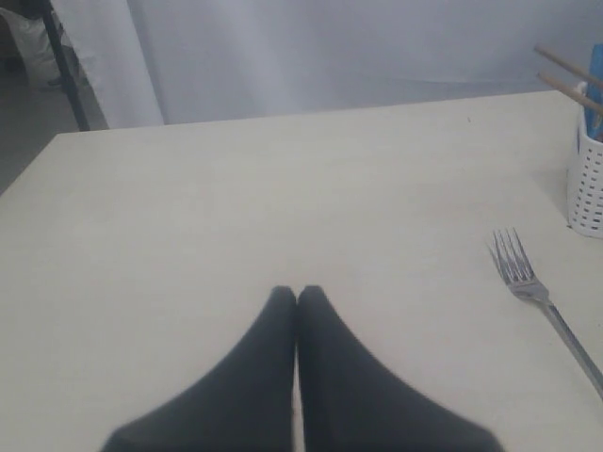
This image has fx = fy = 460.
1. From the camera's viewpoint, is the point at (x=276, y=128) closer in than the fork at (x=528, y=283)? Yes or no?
No.
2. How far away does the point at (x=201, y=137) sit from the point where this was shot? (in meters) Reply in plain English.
Somewhere near 0.651 m.
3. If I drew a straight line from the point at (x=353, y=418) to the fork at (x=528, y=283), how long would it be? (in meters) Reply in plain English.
Looks like 0.358 m.
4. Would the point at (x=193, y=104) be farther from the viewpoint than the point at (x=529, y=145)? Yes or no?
Yes.
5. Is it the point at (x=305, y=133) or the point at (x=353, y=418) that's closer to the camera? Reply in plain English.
The point at (x=353, y=418) is closer.
